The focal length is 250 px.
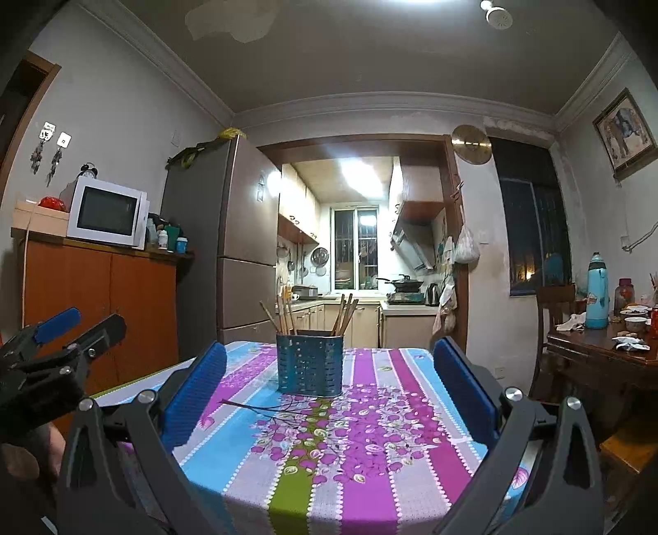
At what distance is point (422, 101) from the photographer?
5.367 feet

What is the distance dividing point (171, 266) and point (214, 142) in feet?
2.49

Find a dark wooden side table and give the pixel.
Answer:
(601, 354)

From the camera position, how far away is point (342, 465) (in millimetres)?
269

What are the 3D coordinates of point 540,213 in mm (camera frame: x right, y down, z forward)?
(1776, -500, 1541)

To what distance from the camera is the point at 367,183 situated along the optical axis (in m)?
3.19

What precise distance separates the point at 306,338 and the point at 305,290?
2887mm

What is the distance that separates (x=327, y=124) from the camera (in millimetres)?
1813

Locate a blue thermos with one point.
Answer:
[597, 292]

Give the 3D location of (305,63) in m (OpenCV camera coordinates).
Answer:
(-0.180, -1.510, 1.362)

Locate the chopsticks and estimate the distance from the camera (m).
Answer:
(284, 315), 0.585 m

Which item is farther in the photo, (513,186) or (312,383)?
(513,186)

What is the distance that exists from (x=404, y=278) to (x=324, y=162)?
1.61 m

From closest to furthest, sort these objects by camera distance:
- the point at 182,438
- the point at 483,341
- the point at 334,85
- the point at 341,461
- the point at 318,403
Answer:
the point at 182,438 → the point at 341,461 → the point at 318,403 → the point at 483,341 → the point at 334,85

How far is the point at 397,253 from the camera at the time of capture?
149.51 inches

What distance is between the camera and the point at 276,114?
1.86 m

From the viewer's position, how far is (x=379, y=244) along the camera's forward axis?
12.881 feet

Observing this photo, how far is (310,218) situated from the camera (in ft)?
11.30

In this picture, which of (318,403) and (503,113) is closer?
(318,403)

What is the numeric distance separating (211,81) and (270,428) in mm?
2206
